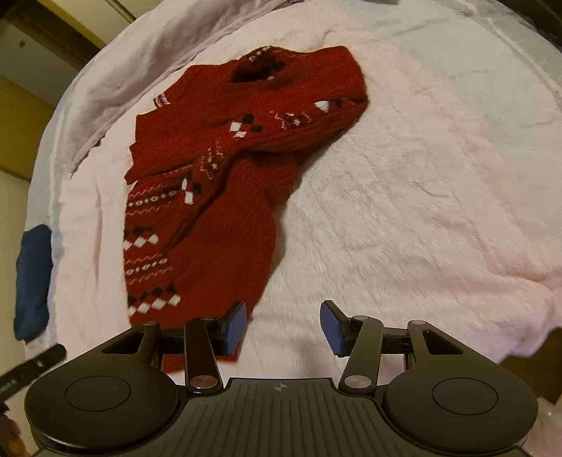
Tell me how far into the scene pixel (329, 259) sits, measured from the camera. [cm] Roughly 26.3cm
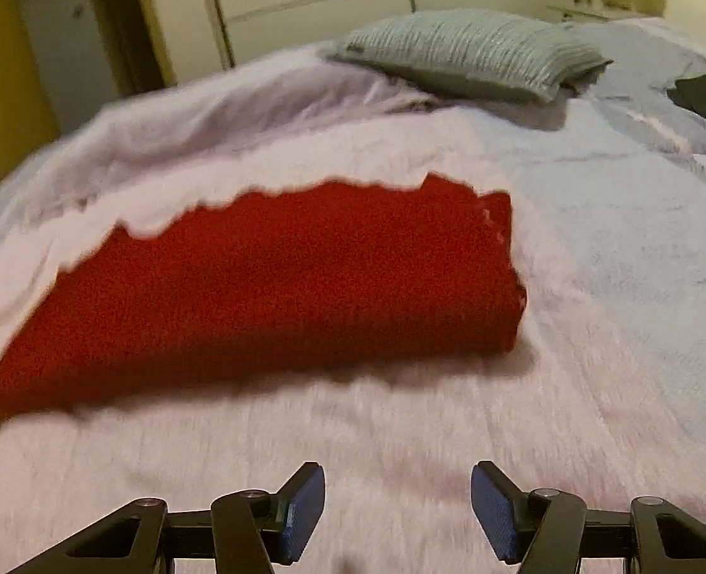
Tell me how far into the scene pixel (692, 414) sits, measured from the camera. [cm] Roughly 20.1cm
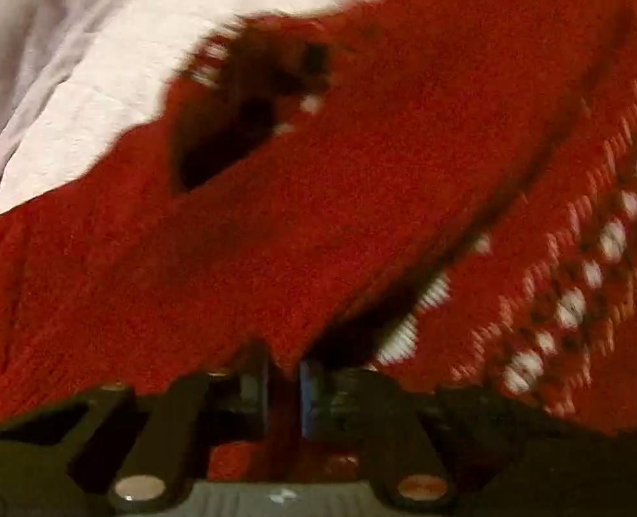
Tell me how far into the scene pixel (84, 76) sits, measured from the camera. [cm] Roughly 28.3cm
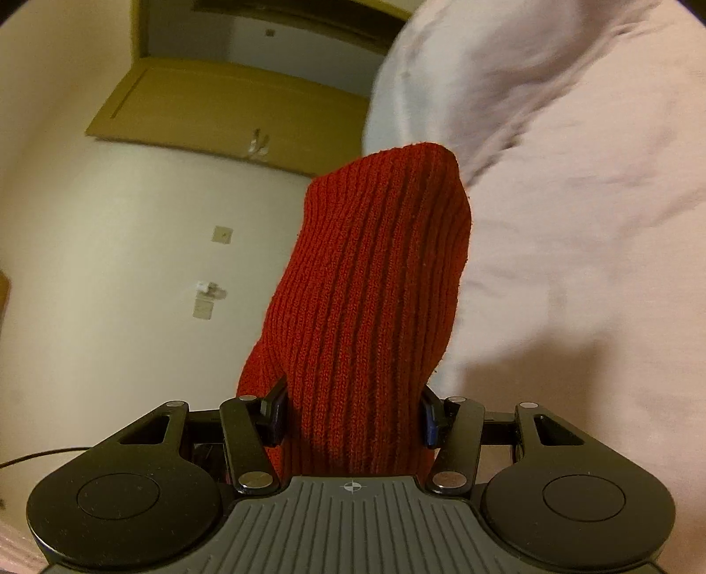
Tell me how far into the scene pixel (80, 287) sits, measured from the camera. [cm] Roughly 117.7cm
